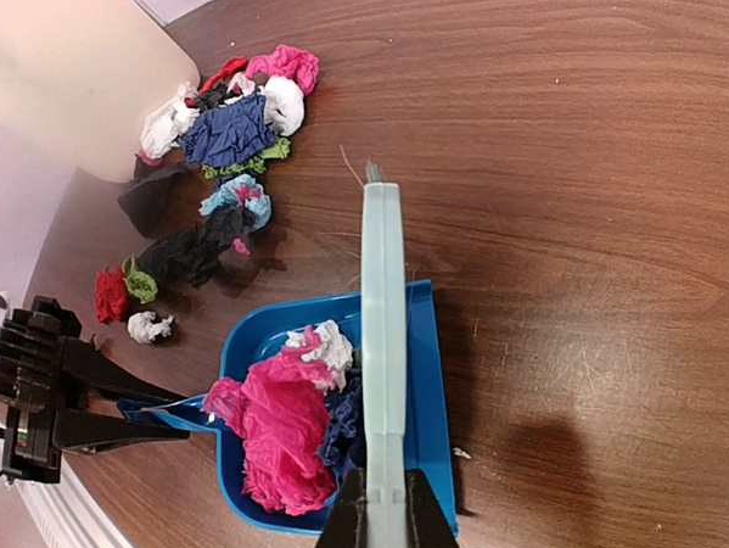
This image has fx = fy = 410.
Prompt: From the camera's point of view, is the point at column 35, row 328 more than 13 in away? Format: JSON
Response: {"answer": false}

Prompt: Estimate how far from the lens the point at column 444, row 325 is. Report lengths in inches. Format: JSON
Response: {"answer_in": 8.1}

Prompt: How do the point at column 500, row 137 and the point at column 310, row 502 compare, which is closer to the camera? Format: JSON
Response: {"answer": "point at column 310, row 502"}

